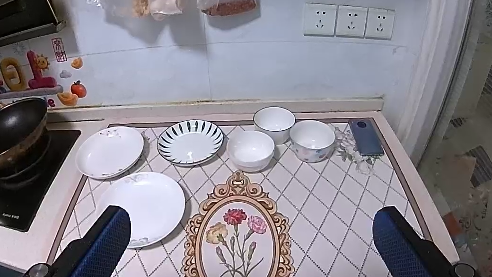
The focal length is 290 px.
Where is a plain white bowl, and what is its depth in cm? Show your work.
Pixel: (252, 149)
Opposite edges: (227, 146), (272, 155)
Span in the image = sqrt((272 - 227)**2 + (155 - 146)**2) = 46 px
True span ~ 11.9 cm
Distance from the camera = focal length * true span / span in the image = 290 * 11.9 / 46 = 75.0 cm
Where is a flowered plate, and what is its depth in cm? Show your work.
Pixel: (188, 143)
Opposite edges: (157, 142), (222, 142)
Span in the image = 222 - 157 = 65 px
True span ~ 17.9 cm
Distance from the camera = focal length * true span / span in the image = 290 * 17.9 / 65 = 79.9 cm
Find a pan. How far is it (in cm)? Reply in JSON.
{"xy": [2, 141], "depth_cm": 67.7}
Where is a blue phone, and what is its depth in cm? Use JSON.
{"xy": [365, 134], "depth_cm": 79.5}
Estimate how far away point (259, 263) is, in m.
0.503
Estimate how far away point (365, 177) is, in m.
0.673
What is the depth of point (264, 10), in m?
0.705
